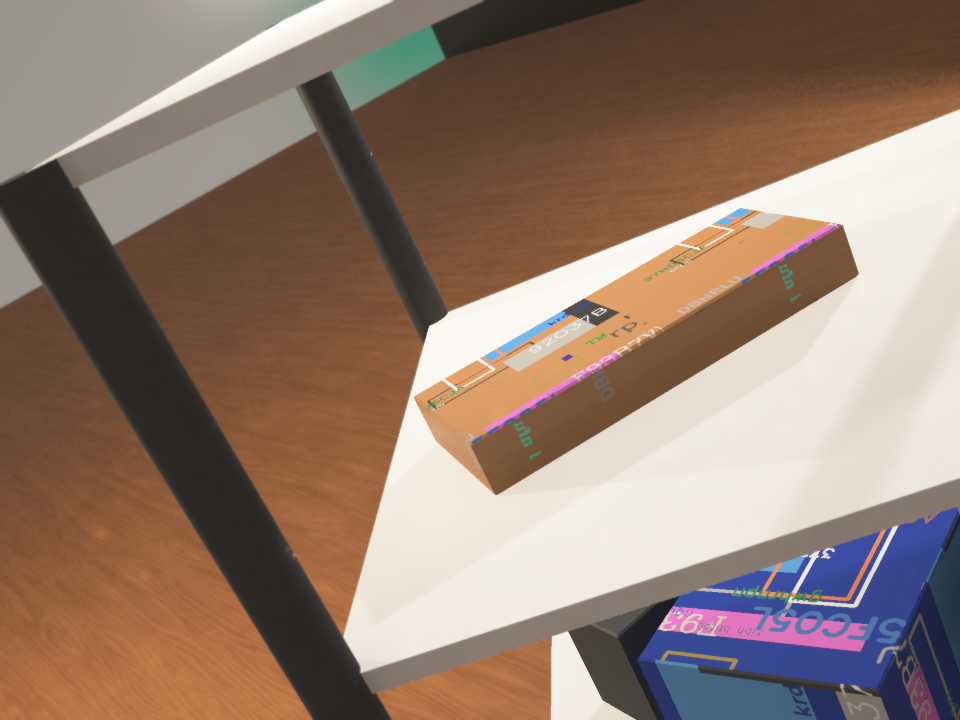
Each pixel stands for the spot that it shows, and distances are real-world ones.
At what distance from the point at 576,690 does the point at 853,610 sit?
0.524ft

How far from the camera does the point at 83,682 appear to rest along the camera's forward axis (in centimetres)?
140.8

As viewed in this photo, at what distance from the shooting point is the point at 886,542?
1.322ft

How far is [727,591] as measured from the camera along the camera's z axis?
41.6 cm

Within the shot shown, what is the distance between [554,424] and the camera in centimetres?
36.0

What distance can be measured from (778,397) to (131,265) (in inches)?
160.83

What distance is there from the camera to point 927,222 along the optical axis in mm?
403

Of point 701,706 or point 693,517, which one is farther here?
point 701,706

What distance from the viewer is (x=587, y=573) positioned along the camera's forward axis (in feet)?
0.981

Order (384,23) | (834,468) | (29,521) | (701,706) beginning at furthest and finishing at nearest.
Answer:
(29,521) → (701,706) → (834,468) → (384,23)

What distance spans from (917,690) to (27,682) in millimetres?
1365

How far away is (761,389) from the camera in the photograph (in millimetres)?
347

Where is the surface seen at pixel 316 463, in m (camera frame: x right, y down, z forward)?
(-0.247, 0.157, 1.717)

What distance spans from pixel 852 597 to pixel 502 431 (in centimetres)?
13.6

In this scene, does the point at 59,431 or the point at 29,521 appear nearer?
the point at 29,521

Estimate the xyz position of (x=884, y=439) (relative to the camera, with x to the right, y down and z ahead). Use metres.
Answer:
(0.105, 0.021, 0.295)

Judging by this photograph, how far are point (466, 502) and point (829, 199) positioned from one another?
209 mm

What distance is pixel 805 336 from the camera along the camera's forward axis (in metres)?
0.365

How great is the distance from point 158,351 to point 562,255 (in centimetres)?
186.4

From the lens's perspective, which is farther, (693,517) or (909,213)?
(909,213)

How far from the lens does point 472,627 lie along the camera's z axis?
0.983 feet

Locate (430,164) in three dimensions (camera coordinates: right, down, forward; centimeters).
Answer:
(-15.0, -59.2, 343.9)

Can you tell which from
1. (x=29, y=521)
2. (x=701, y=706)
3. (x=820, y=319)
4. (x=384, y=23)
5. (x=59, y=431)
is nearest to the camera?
(x=384, y=23)
